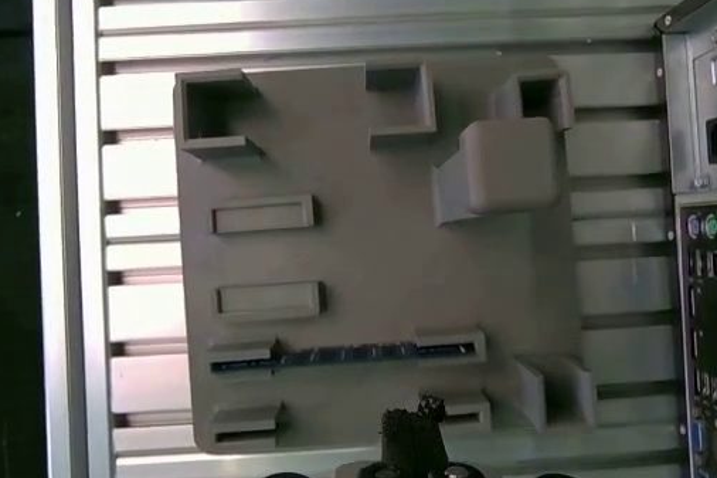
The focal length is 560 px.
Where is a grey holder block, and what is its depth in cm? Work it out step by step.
Position in the image: (557, 392)
Edges: (518, 395), (594, 386)
Apparent size = √((594 − 518)² + (395 − 386)²) = 77 px
True size ≈ 3.9 cm
Depth = focal length × true size / apparent size = 560 × 3.9 / 77 = 28.4 cm
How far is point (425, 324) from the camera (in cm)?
30.9
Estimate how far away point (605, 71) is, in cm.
32.3
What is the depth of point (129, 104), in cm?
31.6
